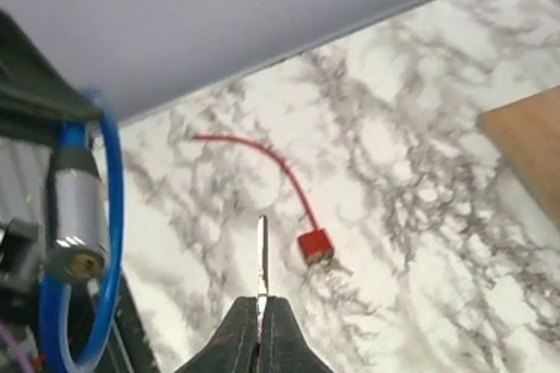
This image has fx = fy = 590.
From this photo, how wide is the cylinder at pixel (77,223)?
0.9 in
